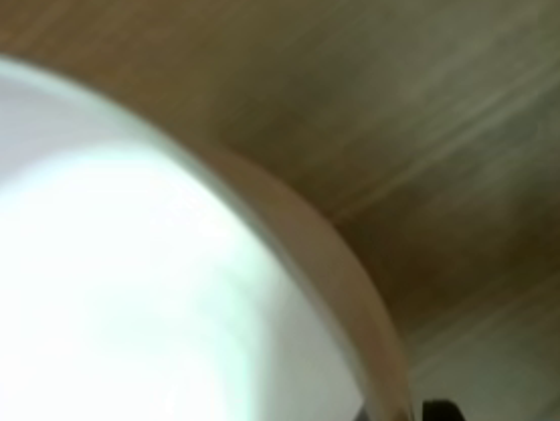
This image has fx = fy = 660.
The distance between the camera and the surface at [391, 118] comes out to 24.1 centimetres.
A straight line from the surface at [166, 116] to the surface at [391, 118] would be 9.2 centimetres long.
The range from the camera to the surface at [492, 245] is 23.0 centimetres.
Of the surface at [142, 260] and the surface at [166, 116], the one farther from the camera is the surface at [166, 116].
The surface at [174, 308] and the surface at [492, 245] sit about 14.1 centimetres from each other.
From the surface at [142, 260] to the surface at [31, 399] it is 3.5 centimetres.
